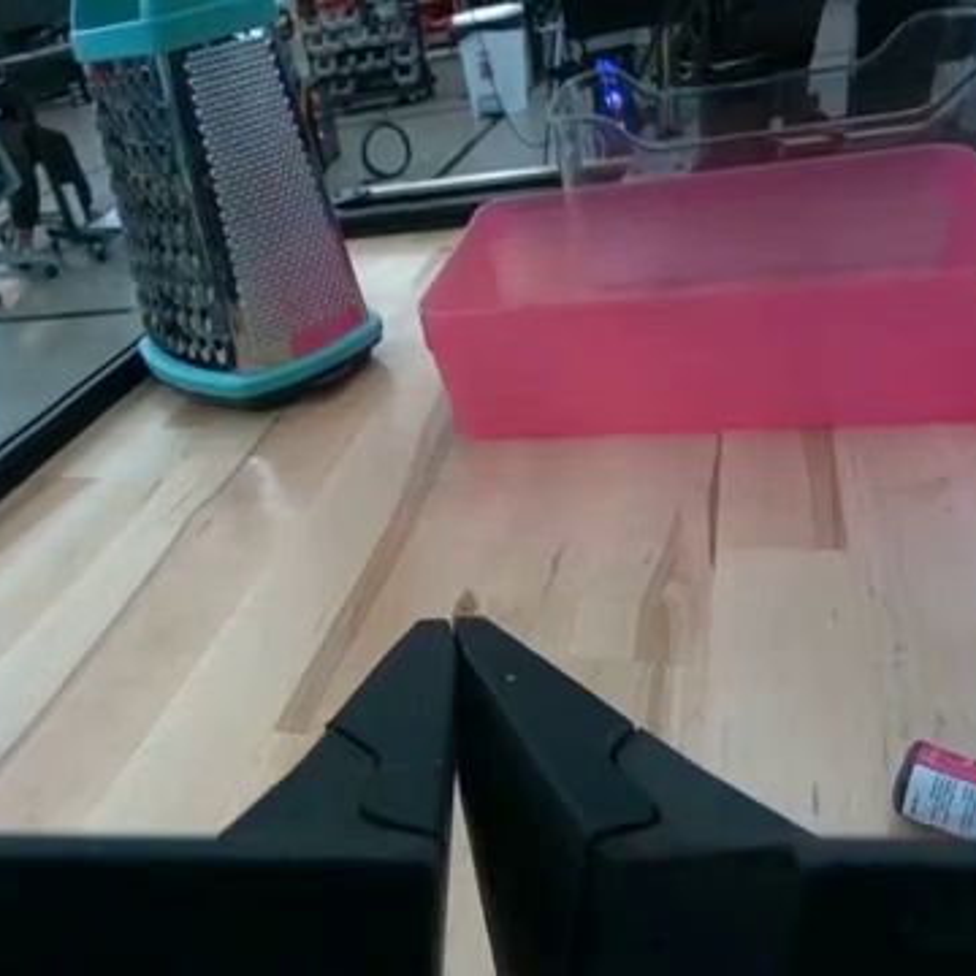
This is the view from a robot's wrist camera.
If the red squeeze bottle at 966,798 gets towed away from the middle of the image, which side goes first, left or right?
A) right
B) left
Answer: A
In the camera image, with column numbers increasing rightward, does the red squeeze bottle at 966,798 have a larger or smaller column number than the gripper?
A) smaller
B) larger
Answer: B
